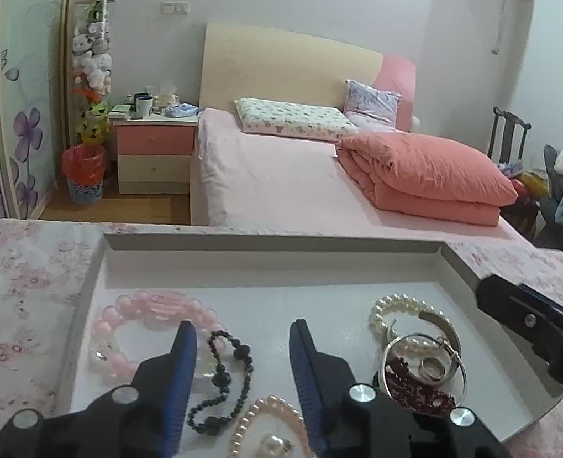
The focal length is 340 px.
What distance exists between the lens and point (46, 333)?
178 mm

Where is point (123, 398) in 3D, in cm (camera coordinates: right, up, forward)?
(-3.7, -4.0, 6.7)

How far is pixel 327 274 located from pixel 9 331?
256 millimetres

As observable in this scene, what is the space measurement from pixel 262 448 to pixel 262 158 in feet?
4.331

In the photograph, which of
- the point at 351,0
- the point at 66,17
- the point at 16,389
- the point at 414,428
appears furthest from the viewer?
the point at 351,0

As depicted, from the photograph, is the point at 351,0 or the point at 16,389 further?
the point at 351,0

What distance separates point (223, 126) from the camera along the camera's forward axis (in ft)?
5.567

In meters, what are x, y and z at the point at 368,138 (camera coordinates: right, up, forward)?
(0.363, 0.373, 1.333)

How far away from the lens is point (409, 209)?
1198 millimetres

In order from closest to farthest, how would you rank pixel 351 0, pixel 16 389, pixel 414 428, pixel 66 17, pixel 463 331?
pixel 414 428 < pixel 16 389 < pixel 463 331 < pixel 66 17 < pixel 351 0

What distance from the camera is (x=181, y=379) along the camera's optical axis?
8.4cm

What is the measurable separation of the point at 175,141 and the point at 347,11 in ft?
4.663

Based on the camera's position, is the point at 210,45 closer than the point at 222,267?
No

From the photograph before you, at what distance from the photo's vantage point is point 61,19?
139.2 centimetres

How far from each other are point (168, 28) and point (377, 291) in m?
2.036

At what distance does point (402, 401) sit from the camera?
18.1cm

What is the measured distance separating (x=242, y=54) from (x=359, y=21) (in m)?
0.845

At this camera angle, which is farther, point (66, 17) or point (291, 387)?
point (66, 17)

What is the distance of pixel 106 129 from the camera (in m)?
1.705

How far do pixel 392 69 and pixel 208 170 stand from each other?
1.611 m

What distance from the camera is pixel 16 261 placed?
0.226 metres

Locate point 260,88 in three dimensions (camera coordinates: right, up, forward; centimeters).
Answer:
(-11.3, 86.4, 196.9)

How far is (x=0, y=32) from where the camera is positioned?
807mm
